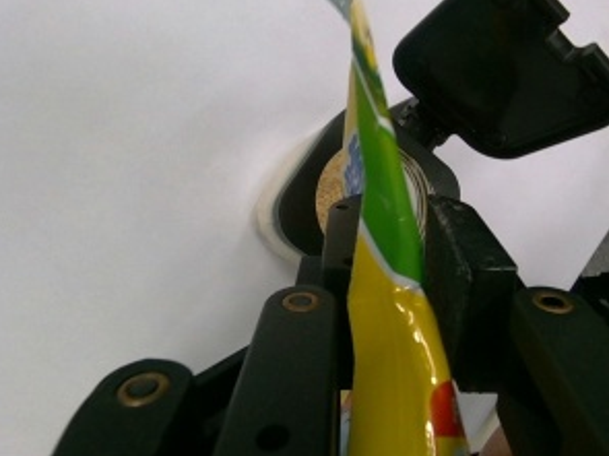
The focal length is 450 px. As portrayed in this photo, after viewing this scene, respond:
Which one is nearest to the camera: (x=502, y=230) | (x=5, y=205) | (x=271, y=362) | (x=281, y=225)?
(x=271, y=362)

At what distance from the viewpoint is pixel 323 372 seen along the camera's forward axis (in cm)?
6.1

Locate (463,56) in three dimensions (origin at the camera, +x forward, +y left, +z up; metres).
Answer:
(0.164, -0.060, 0.065)

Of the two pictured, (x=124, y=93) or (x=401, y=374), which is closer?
(x=401, y=374)

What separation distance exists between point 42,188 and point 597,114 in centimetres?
25.5

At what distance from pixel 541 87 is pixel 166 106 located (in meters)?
0.19

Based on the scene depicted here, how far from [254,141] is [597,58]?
0.596 ft

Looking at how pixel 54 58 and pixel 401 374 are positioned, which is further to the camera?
pixel 54 58

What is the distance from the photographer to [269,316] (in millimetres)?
75

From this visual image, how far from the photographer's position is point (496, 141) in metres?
0.19

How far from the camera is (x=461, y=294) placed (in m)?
0.08

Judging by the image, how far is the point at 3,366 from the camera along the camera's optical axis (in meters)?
0.24

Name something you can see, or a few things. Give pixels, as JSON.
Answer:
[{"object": "round open jar", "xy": [329, 192]}, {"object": "yellow-and-green snack bag", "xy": [391, 320]}]

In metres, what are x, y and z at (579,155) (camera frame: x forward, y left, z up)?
(0.329, -0.216, 0.057)

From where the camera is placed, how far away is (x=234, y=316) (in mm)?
265

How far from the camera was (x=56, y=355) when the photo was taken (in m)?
0.24

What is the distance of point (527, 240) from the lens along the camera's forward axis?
12.55 inches

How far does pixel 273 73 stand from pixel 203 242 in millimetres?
108
